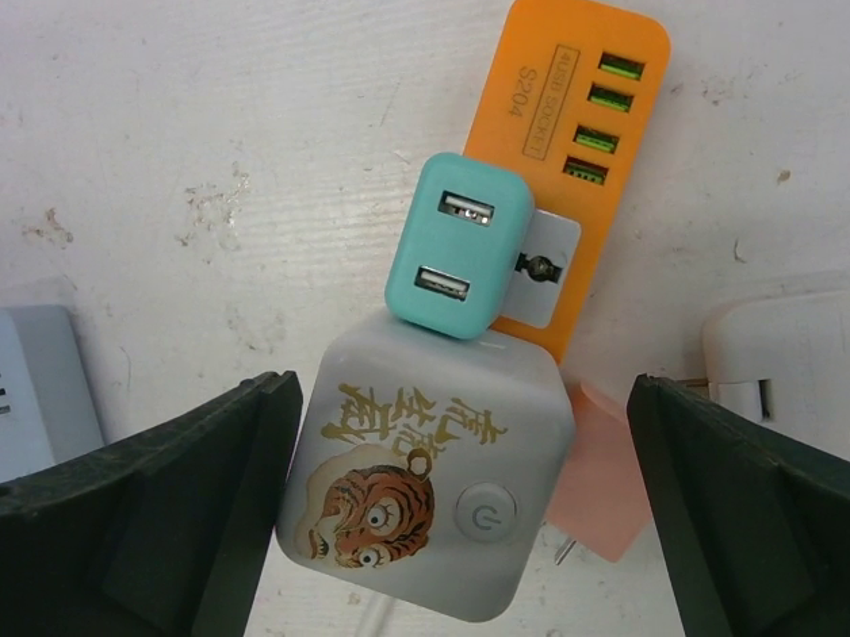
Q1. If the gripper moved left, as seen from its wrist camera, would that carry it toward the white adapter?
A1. no

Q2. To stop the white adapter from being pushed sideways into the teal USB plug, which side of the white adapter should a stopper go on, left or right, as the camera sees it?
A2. left

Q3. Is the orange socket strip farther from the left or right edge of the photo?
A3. left

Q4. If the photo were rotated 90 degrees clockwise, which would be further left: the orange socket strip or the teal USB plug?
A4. the teal USB plug

